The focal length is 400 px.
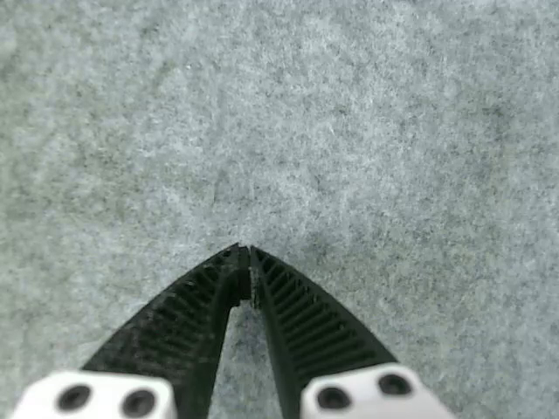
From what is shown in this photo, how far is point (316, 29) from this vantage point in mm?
148

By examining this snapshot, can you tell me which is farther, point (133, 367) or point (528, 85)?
point (528, 85)

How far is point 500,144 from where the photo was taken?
152mm

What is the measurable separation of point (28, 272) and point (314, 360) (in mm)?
104

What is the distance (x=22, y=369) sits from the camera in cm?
13.2

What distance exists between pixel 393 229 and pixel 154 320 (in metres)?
0.092

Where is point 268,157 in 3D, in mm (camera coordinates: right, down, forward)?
(-2, -17, 145)

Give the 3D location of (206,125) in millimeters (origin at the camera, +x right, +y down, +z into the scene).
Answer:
(-24, -28, 143)

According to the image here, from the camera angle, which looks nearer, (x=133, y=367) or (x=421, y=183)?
(x=133, y=367)

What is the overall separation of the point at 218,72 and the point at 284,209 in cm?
5.5

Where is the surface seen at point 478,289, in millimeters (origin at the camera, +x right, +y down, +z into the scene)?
(76, 32, 149)

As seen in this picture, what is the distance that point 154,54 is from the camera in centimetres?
14.3

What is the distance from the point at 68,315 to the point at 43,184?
0.046 m

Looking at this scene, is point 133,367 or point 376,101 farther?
point 376,101

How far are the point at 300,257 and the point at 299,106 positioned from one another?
2.18 inches

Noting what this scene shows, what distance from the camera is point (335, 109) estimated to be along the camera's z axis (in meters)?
0.148

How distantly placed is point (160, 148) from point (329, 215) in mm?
66

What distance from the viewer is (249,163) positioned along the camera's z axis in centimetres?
14.4

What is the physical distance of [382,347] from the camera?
0.088 metres

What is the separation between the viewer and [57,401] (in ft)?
0.229

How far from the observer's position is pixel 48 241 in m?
0.136
